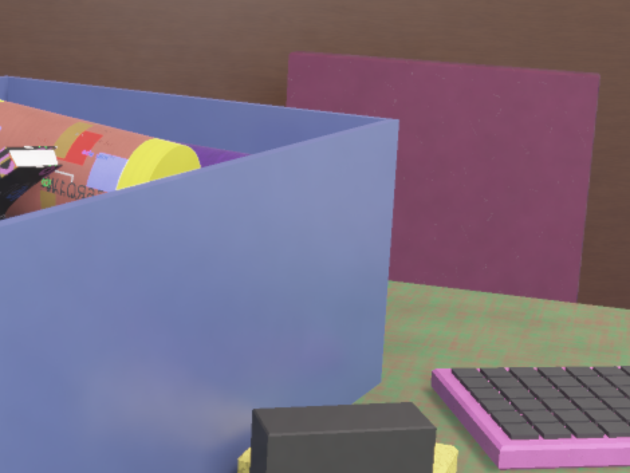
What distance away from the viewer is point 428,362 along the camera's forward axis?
33.71 inches

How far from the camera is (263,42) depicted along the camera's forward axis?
294.0cm

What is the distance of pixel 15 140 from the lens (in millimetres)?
611

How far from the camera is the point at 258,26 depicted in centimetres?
293.1

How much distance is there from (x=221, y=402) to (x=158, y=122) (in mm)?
284

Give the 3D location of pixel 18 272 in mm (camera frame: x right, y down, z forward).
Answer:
(-106, 13, 449)

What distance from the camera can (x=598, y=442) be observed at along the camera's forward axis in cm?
69.2

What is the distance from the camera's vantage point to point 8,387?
0.454m

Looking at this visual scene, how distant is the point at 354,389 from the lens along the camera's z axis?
2.527 feet

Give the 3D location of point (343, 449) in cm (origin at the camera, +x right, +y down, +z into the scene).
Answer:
(1.2, 8.8, 51.8)

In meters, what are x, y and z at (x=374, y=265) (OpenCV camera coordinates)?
(0.036, 0.018, 0.771)

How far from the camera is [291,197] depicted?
0.649 metres

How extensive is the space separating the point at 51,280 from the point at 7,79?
452 millimetres

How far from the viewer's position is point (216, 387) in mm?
603

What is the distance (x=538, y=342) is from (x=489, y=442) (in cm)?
23.3
